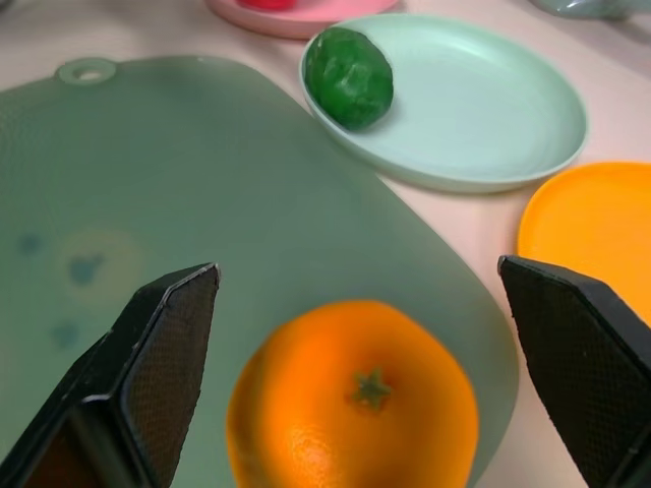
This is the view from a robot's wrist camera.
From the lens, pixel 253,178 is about 24.0 centimetres away.
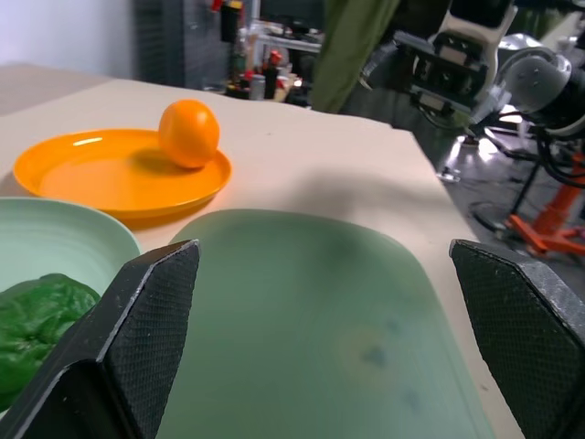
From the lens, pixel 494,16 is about 24.9 centimetres away.
